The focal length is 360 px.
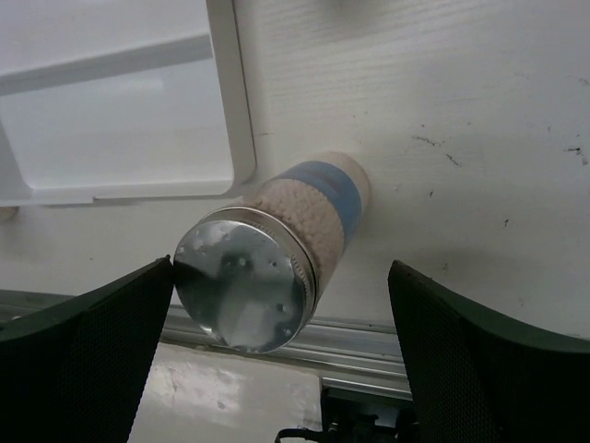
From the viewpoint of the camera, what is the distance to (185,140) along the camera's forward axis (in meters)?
0.29

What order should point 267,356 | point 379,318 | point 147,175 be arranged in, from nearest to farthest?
point 379,318 → point 147,175 → point 267,356

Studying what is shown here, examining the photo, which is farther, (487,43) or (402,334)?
(487,43)

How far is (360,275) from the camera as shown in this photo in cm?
28.6

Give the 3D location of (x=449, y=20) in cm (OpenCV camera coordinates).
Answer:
(9.0, -12.1, 21.0)

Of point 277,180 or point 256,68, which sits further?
point 256,68

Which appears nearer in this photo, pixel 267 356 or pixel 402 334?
pixel 402 334

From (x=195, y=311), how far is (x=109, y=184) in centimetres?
24.1

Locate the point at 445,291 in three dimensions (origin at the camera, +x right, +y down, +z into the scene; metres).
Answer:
(0.045, 0.019, 0.108)

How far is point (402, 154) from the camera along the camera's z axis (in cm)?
24.4

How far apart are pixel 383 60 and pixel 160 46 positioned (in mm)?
165

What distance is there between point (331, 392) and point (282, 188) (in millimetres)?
243

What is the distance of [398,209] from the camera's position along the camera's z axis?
0.845 ft

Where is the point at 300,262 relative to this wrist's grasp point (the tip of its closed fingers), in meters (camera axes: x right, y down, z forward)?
(0.008, -0.004, -0.021)

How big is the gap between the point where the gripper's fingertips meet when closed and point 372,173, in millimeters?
134

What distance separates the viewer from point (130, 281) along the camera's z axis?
11.5 centimetres

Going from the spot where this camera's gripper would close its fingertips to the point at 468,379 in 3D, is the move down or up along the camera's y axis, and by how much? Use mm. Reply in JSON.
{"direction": "down", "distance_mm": 18}

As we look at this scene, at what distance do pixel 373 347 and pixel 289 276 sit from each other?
0.695ft

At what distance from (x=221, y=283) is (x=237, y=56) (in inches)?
7.11

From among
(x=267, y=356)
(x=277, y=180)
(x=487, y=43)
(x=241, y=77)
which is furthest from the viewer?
(x=267, y=356)

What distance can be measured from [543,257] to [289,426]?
0.912ft

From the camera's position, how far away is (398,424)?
1.031 feet

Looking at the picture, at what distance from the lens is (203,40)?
0.26 metres

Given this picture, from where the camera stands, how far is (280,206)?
0.14 meters

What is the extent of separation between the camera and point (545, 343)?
66 mm

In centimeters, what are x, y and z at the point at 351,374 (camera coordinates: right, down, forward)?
(5.1, 13.3, 32.5)

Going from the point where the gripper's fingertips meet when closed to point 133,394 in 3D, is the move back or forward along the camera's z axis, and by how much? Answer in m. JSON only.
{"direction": "back", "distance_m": 0.035}
